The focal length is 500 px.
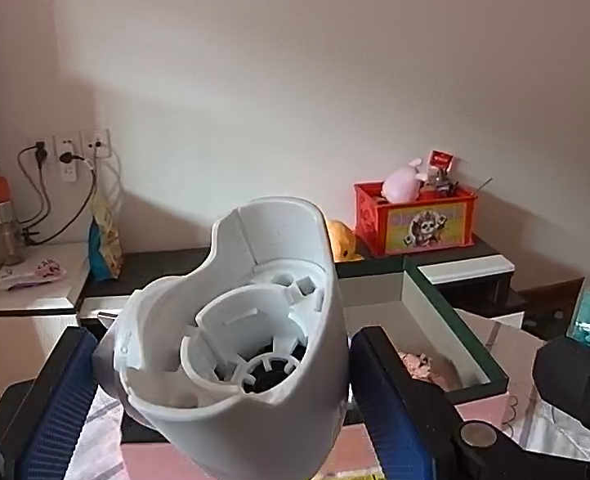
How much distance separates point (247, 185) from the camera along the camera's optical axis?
146.5cm

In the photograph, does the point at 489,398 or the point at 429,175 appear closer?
the point at 489,398

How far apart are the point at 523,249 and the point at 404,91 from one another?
766 millimetres

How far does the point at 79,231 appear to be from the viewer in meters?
1.39

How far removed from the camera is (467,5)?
141.9 centimetres

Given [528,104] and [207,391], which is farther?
[528,104]

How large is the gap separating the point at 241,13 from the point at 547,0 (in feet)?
3.57

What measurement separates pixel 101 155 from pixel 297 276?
4.556 feet

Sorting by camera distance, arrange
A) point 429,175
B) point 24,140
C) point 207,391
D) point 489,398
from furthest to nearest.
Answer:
1. point 429,175
2. point 24,140
3. point 489,398
4. point 207,391

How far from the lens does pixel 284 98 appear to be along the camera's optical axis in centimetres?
140.4

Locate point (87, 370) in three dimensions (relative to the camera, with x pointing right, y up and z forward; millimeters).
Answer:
(-43, -28, 97)

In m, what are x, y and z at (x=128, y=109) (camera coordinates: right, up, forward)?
(-0.462, 0.367, 1.324)

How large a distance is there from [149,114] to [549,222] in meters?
1.47

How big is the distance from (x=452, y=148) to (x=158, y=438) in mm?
1458

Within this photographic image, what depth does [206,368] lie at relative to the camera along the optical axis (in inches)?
3.63

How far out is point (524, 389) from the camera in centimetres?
39.6

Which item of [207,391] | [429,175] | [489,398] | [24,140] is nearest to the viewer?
[207,391]

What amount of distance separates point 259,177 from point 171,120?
306 millimetres

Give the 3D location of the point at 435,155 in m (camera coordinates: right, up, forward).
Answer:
(0.446, 0.257, 1.532)

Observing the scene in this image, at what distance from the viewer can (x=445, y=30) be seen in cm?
143.2

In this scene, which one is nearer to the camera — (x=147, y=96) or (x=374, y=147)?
(x=147, y=96)

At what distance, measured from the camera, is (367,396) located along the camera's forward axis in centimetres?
9.9

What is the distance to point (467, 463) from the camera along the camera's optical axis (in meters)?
0.07
